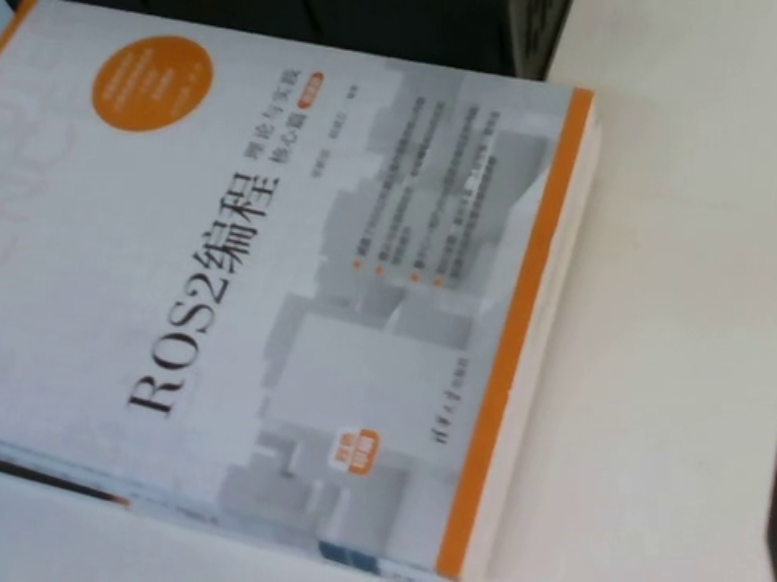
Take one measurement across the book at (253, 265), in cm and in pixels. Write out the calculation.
True span ≈ 19.7 cm
Edges: (209, 528), (291, 42)
Span in pixels = √((291 − 209)² + (528 − 42)²) = 493 px
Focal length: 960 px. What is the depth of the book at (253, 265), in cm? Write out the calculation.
Distance from the camera = focal length × true span ÷ span in pixels = 960 × 19.7 ÷ 493 = 38.4 cm
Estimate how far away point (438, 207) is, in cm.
36.1
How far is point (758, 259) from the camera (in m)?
0.386
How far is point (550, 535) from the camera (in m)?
0.339
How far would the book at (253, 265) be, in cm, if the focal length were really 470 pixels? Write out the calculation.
Distance from the camera = focal length × true span ÷ span in pixels = 470 × 19.7 ÷ 493 = 18.8 cm
